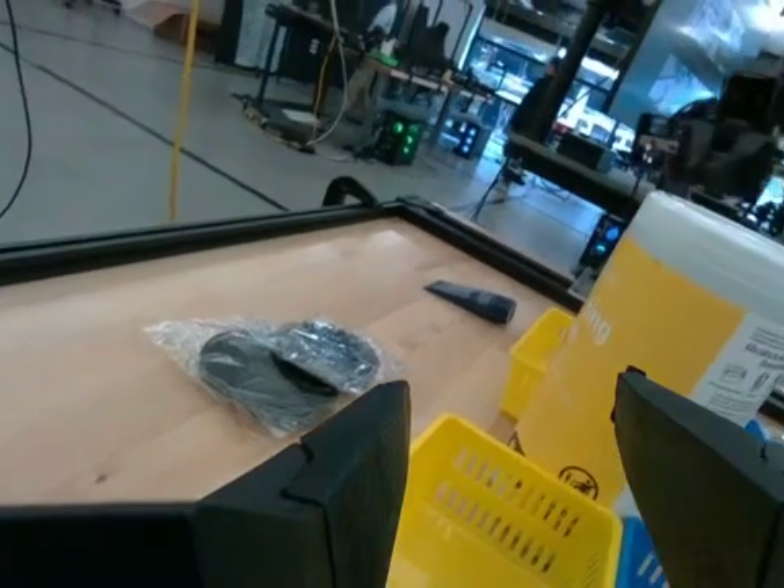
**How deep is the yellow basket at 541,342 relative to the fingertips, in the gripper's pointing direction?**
346 millimetres

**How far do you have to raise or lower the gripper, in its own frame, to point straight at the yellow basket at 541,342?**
146 millimetres down

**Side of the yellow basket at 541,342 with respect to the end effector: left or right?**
right

